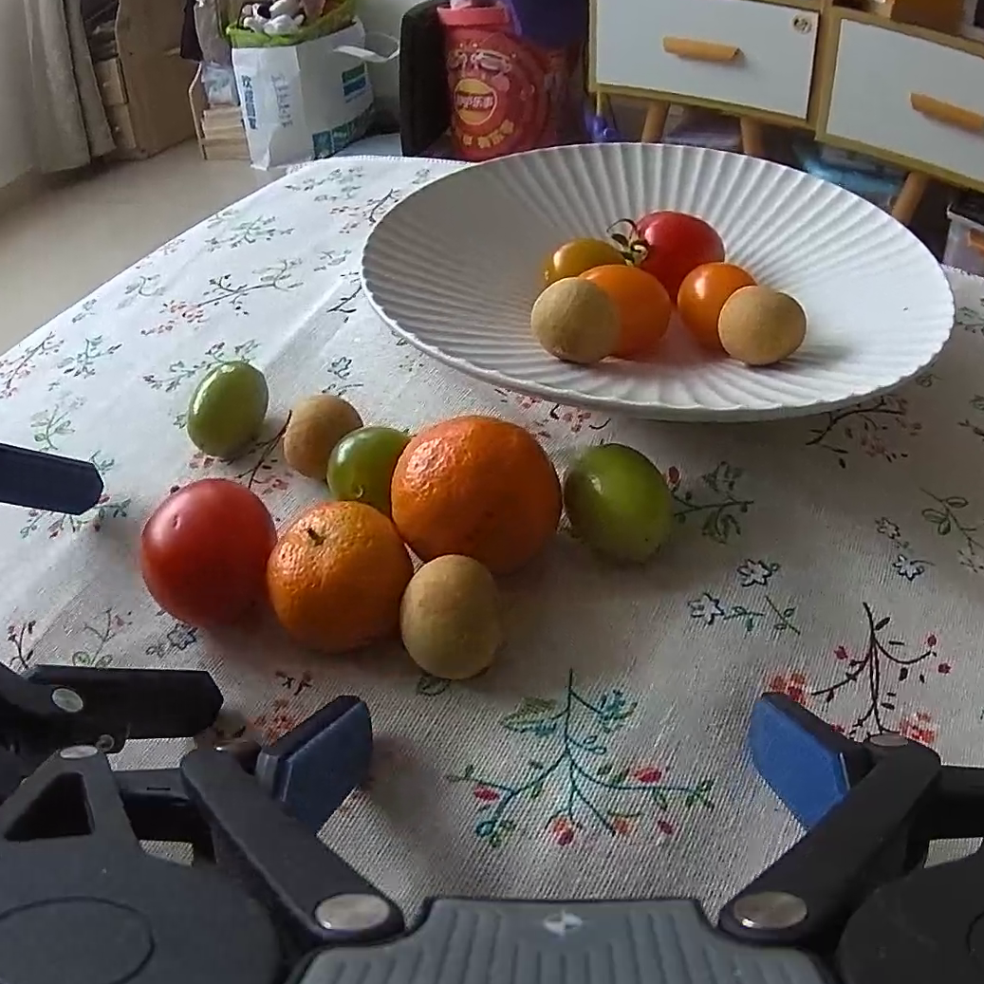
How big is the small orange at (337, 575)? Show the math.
True size ≈ 3.6 cm
Edge pixels: (318, 650), (357, 502)
Size in pixels = √((357 - 318)² + (650 - 502)²) = 153 px
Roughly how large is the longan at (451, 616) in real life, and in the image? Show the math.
True size ≈ 2.8 cm
Edge pixels: (451, 554), (451, 680)
Size in pixels = 680 - 554 = 126 px
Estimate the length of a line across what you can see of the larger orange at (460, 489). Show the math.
True size ≈ 4.2 cm
Edge pixels: (392, 477), (562, 507)
Size in pixels = √((562 - 392)² + (507 - 477)²) = 173 px
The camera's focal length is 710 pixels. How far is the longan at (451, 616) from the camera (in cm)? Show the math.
Depth = focal length · true size / size in pixels = 710 · 2.8 / 126 = 15.8 cm
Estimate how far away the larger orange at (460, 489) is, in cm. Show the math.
Depth = focal length · true size / size in pixels = 710 · 4.2 / 173 = 17.2 cm
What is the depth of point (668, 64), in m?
0.916
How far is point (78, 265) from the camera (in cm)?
112.5
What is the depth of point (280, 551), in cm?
15.7
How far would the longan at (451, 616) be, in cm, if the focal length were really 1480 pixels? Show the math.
Depth = focal length · true size / size in pixels = 1480 · 2.8 / 126 = 32.9 cm
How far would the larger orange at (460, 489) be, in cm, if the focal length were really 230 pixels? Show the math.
Depth = focal length · true size / size in pixels = 230 · 4.2 / 173 = 5.6 cm
